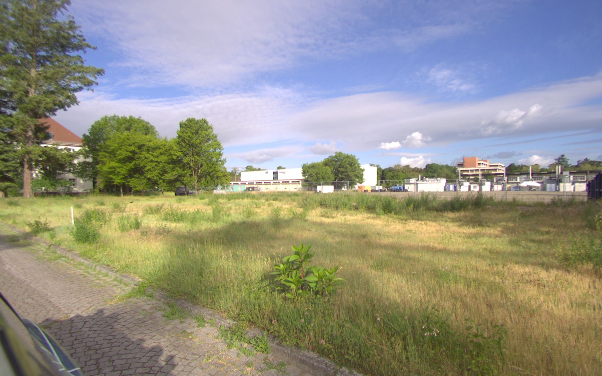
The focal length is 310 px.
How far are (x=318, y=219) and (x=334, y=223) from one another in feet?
6.02

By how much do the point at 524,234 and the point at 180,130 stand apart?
4365cm

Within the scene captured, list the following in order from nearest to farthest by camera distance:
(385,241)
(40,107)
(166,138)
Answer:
(385,241), (40,107), (166,138)

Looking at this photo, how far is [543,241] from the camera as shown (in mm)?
7862

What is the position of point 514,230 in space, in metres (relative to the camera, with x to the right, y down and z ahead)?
(6.67, 1.30, 9.58)

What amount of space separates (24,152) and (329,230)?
41.9 m

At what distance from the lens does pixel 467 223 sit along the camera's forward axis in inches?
455

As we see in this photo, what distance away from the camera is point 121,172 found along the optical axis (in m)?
51.7

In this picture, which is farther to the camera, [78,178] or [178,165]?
[78,178]

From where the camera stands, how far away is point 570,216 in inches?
366

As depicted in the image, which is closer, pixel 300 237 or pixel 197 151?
pixel 300 237

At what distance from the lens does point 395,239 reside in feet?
29.5

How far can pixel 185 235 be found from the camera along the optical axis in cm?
912

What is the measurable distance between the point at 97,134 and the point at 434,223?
74843mm

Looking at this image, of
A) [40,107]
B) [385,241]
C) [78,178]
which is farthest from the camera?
[78,178]

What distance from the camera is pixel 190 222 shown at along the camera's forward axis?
12291 mm

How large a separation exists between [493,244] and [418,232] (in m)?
2.25

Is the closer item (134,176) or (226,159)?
(226,159)

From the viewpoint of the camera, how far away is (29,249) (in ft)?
28.8

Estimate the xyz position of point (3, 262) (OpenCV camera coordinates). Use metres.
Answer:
(-6.44, 1.62, 6.87)

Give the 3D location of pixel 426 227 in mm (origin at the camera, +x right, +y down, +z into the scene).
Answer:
(4675, 1415, 11253)

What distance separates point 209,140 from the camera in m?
45.2

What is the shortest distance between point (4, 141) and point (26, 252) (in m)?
43.5
